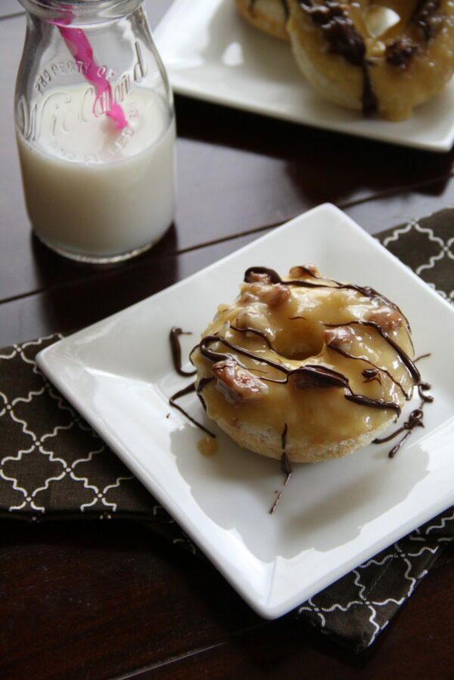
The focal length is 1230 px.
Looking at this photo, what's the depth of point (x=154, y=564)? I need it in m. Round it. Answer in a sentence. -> From the viewpoint of this photo, point (x=154, y=564) is 0.47 m away.
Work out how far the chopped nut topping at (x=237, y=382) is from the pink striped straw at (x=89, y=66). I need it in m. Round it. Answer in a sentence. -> The actual distance between the chopped nut topping at (x=237, y=382) and the pink striped straw at (x=89, y=66) is close to 0.15 m.
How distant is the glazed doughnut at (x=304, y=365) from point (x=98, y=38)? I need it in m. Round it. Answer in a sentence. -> The distance from point (x=98, y=38) to the glazed doughnut at (x=304, y=365) is 0.16 m.
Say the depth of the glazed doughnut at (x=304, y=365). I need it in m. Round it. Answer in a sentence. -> Along the camera's viewing axis, the glazed doughnut at (x=304, y=365) is 0.47 m out.
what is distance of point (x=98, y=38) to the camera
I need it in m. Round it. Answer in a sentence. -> In this image, the depth of point (x=98, y=38) is roughly 0.51 m.
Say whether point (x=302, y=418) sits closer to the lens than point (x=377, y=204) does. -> Yes.
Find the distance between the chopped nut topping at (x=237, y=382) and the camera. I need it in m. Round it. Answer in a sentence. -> The chopped nut topping at (x=237, y=382) appears at a camera distance of 0.46 m.
